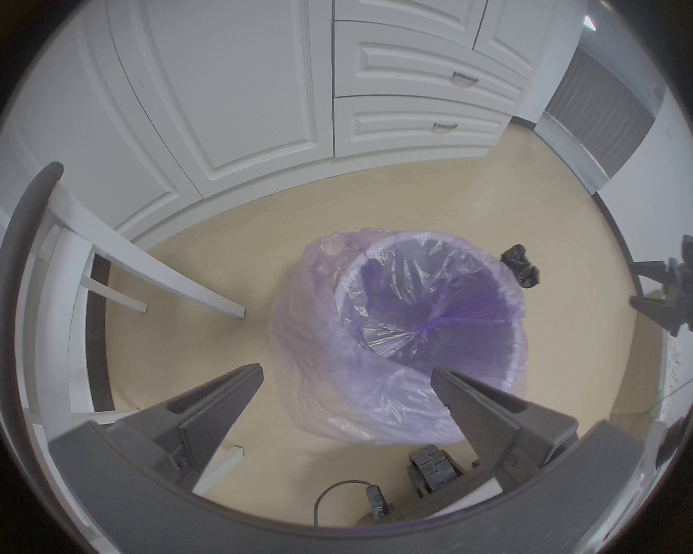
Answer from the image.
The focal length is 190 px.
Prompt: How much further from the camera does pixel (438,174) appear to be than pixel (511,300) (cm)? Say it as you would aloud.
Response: forty-three centimetres

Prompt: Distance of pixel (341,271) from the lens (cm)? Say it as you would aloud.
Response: twenty centimetres

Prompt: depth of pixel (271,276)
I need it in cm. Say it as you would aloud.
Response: forty-five centimetres

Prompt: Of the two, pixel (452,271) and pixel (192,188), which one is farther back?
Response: pixel (192,188)

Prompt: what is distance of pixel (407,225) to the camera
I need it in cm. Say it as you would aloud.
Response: fifty-one centimetres

